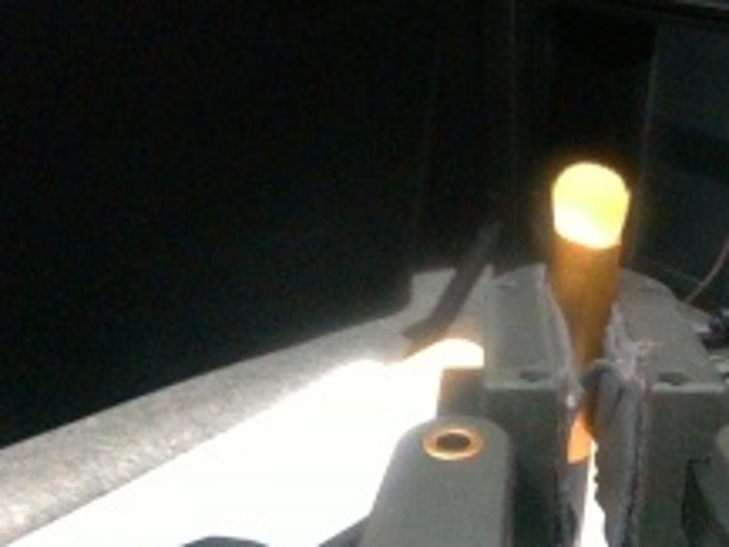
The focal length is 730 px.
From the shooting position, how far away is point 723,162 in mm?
1367

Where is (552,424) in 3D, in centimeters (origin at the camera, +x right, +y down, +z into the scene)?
(1.9, 1.6, 7.3)

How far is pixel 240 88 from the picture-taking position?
1.155 m

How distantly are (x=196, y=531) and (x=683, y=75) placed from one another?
50.05 inches

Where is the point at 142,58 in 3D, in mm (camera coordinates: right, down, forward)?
(-290, -288, 1060)

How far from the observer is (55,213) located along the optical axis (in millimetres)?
1062

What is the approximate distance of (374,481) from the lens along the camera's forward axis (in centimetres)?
49.8

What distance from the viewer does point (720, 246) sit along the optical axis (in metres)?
1.441

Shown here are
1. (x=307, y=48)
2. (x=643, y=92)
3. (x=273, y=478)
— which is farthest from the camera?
(x=643, y=92)

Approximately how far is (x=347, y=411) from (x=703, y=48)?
1130 mm

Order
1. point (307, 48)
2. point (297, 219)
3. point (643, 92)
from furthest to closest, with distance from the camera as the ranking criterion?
1. point (643, 92)
2. point (297, 219)
3. point (307, 48)

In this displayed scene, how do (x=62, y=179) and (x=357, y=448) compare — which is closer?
(x=357, y=448)

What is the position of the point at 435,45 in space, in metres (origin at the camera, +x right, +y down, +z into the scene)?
(0.133, -0.418, 1.348)

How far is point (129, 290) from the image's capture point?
116.0 cm

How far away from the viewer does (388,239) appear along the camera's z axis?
1437 millimetres

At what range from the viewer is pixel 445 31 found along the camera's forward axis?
1.352 m

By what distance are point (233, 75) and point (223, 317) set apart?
1.283 feet

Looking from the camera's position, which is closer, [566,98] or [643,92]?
[643,92]

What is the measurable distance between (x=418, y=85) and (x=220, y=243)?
0.462 metres

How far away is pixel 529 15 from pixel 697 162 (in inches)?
18.90

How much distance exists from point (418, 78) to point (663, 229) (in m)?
0.640

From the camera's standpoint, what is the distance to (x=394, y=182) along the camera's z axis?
1403mm

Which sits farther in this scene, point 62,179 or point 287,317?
point 287,317
